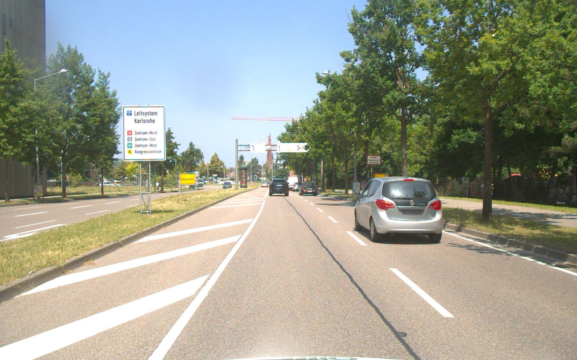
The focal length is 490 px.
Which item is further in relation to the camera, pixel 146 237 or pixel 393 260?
pixel 146 237

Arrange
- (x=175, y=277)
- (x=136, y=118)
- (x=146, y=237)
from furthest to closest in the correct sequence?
(x=136, y=118)
(x=146, y=237)
(x=175, y=277)

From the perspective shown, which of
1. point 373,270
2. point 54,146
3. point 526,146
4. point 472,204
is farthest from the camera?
point 54,146

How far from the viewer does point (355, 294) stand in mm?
6422

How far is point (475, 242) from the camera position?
11629 mm

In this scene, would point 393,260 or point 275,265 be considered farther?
point 393,260

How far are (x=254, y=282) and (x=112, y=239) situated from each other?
4.74 metres

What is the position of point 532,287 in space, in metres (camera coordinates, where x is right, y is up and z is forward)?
(3.37, -1.48, 6.84)

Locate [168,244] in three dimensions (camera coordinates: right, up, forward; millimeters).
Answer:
(-2835, -1453, 10996)

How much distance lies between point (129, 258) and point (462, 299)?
5.95m

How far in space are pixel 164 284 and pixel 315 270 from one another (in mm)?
2457

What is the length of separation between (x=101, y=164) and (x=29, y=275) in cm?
5152

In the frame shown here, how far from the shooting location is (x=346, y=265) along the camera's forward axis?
8.45 meters

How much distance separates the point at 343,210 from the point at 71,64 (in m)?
32.0

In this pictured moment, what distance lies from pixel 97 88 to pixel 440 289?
44.7m

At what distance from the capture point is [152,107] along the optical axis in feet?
61.3

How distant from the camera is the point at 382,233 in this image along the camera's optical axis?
1125 centimetres

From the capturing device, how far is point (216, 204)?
27.8 metres

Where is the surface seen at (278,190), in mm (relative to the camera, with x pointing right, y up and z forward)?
(-1387, -1182, 46177)

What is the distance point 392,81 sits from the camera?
88.1 ft

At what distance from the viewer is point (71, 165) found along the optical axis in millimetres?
47873

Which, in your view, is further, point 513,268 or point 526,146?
point 526,146

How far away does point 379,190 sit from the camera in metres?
11.2
